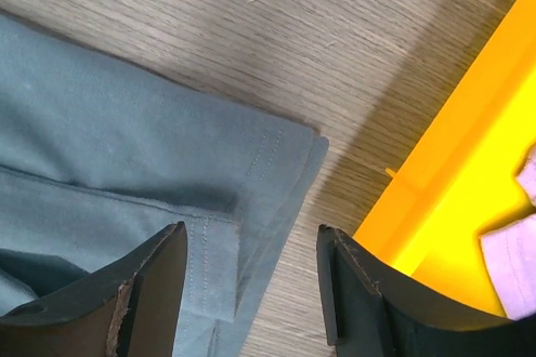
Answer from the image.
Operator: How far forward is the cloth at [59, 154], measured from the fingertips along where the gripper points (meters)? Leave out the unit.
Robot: 0.053
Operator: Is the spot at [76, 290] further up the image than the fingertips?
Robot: no
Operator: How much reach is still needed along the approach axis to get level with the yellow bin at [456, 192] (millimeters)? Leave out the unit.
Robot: 15
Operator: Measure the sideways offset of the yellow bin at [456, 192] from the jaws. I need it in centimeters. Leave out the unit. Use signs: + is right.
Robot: 7.3
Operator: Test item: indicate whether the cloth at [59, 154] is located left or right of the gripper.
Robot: left
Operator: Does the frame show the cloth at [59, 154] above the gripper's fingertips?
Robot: yes
